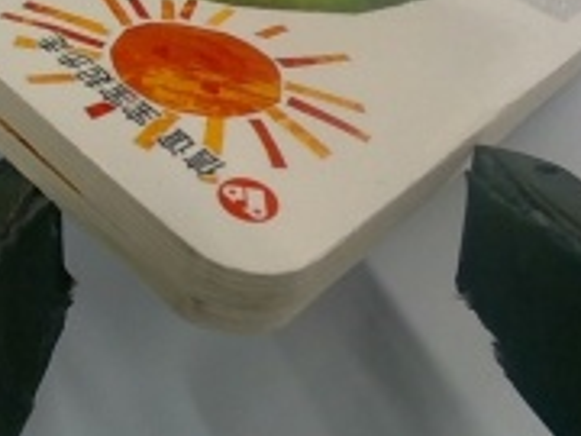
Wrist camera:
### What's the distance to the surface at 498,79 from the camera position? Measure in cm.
Approximately 11.8 cm.

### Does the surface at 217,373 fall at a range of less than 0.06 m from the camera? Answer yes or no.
no

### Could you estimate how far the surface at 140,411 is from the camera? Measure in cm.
The surface at 140,411 sits about 12.6 cm away.

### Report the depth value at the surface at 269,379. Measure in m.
It's about 0.129 m away.

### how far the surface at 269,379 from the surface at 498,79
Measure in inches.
Somewhere around 2.5 in.

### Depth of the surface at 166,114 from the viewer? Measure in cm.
8.4 cm or so.

